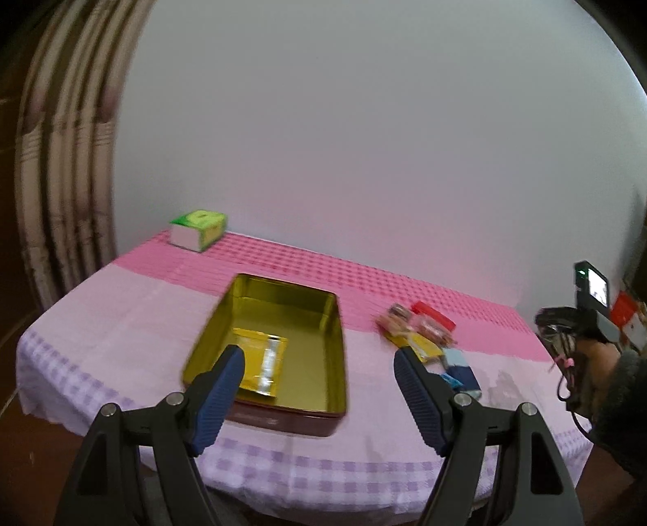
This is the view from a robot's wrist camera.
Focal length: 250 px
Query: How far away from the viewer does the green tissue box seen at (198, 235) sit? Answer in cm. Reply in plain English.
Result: 52.0 cm from the camera.
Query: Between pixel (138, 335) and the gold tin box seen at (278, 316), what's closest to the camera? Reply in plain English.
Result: Pixel (138, 335), by the look of it.
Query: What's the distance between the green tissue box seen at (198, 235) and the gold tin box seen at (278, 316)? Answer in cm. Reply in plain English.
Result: They're about 28.2 cm apart.
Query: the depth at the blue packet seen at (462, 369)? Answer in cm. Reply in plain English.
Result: Roughly 36.2 cm from the viewpoint.
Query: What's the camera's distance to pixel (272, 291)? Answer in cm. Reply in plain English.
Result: Estimated at 42.1 cm.
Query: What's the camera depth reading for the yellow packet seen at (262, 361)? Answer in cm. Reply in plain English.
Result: Estimated at 28.6 cm.
